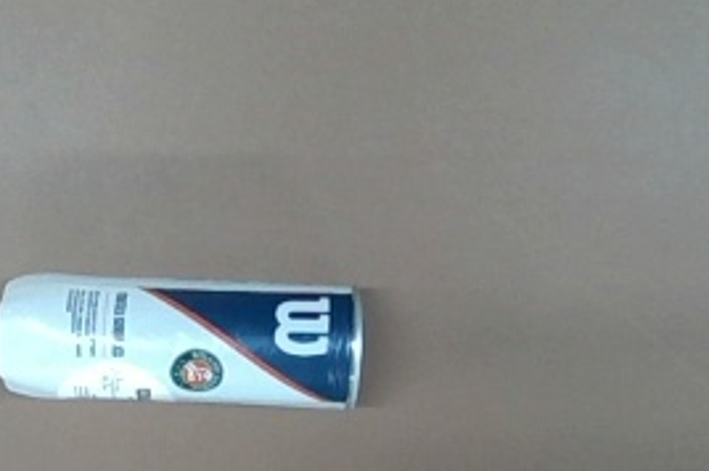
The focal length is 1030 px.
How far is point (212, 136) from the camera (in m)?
0.64
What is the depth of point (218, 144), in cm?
64.2
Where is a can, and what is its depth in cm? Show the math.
Location: (75, 337)
Opposite edges: (176, 400), (180, 281)
Span in pixels = √((180 − 176)² + (400 − 281)²) = 119 px
Physical span ≈ 7.0 cm
Distance = focal length × physical span / span in pixels = 1030 × 7.0 / 119 = 60.6 cm
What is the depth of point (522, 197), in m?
0.65
